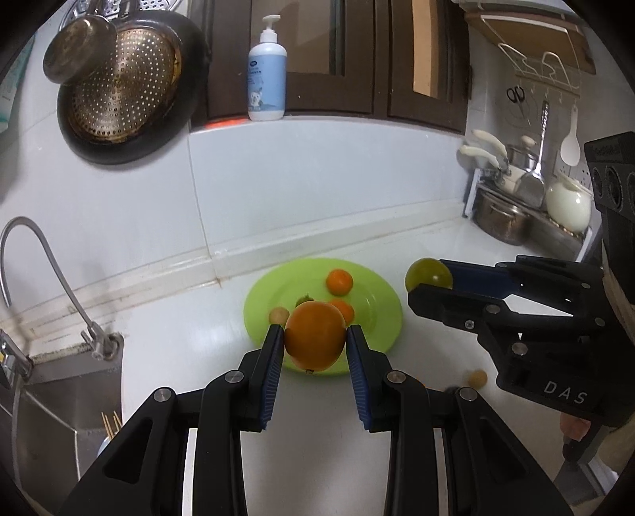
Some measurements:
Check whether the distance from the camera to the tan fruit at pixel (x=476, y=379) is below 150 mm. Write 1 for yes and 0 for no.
0

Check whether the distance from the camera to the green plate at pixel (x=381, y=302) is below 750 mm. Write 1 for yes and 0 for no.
1

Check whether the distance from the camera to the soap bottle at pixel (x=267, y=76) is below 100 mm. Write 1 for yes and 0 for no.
0

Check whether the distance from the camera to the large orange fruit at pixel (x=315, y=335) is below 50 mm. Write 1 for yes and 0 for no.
0

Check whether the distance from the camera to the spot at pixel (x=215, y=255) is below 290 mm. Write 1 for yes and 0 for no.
0

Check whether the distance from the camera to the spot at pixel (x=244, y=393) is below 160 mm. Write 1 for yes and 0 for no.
1

